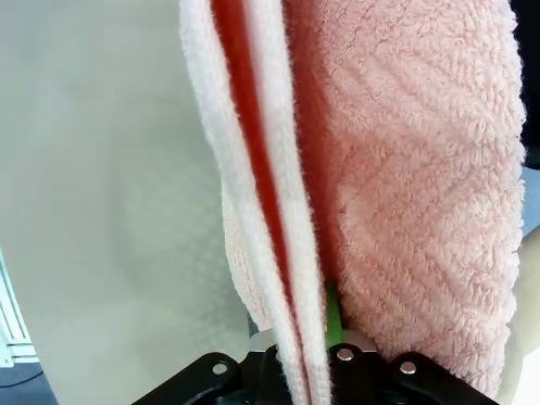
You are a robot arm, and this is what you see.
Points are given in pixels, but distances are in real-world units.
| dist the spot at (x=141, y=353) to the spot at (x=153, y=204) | 24cm |
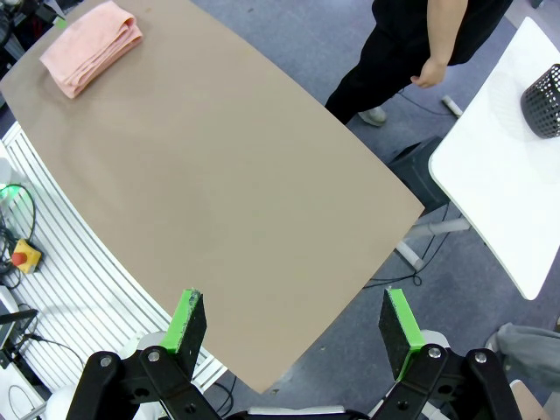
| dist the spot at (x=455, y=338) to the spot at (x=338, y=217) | 154cm |
